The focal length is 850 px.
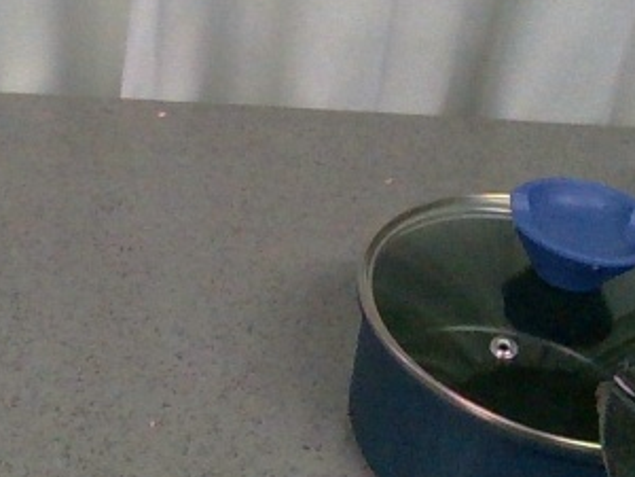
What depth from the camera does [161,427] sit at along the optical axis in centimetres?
41.2

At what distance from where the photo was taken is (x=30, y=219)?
557 millimetres

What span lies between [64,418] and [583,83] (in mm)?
533

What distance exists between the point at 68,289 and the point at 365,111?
1.138ft

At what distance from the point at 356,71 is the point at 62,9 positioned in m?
0.252

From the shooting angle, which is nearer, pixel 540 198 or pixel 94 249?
pixel 540 198

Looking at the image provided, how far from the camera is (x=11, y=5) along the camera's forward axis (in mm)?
655

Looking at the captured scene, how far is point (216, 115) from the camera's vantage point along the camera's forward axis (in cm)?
72.0

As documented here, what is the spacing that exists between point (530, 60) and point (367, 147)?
16.2cm

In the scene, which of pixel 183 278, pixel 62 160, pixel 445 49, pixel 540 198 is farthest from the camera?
pixel 445 49

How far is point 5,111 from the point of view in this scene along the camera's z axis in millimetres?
695

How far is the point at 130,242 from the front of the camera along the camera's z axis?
21.40 inches

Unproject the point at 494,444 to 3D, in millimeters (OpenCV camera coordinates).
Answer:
(64, 76, 332)

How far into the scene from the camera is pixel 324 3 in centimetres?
69.1

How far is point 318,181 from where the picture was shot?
63.7 centimetres

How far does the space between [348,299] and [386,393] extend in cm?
15.2

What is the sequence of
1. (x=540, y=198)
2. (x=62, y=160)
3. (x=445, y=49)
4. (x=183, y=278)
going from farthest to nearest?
(x=445, y=49), (x=62, y=160), (x=183, y=278), (x=540, y=198)

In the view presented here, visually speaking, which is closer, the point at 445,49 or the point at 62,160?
the point at 62,160

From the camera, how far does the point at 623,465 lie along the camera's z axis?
105 mm

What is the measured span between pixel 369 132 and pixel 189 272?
9.91 inches

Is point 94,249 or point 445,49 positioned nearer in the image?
point 94,249

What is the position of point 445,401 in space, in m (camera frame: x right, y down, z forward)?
(0.047, 0.062, 0.335)

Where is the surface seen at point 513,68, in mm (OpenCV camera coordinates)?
(162, -144, 745)
